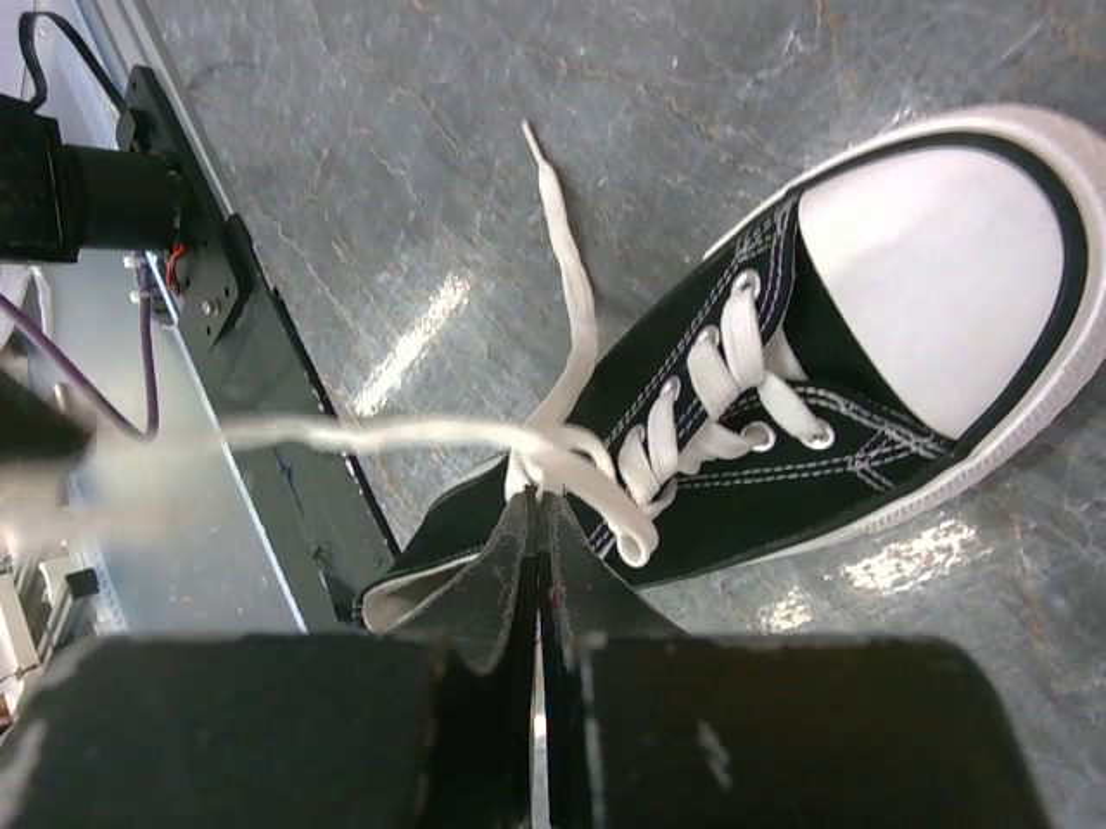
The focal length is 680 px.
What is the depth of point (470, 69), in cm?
27.6
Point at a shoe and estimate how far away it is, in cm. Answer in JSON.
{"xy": [882, 335], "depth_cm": 15.3}
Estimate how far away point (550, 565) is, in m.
0.102
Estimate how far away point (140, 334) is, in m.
0.504
